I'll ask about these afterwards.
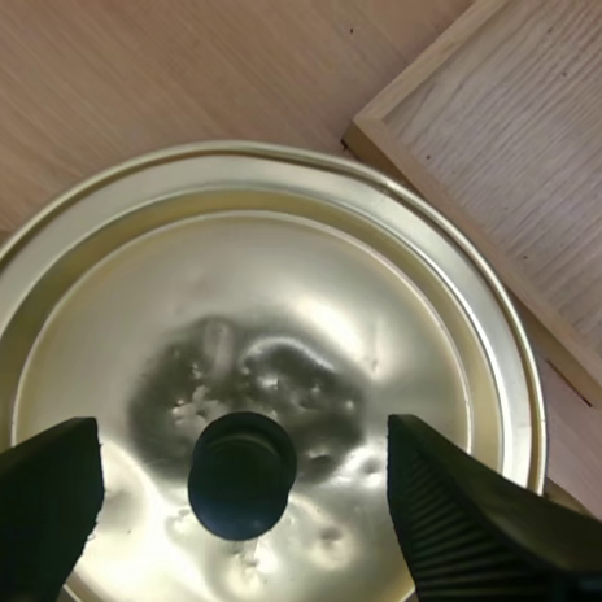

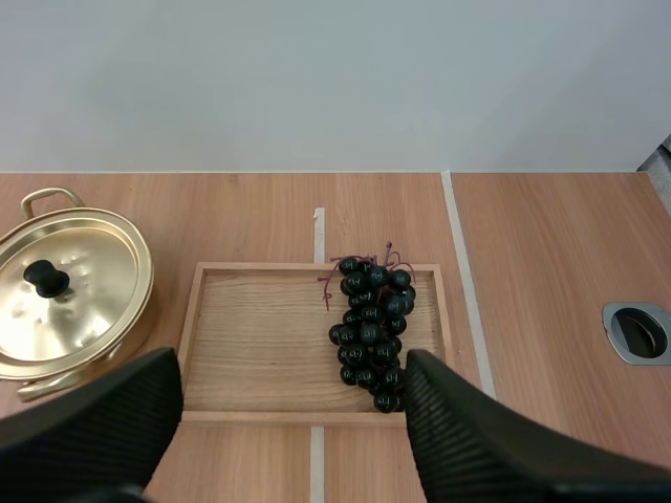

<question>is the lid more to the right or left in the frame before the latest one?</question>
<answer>Left</answer>
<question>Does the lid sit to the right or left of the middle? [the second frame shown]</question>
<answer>Left</answer>
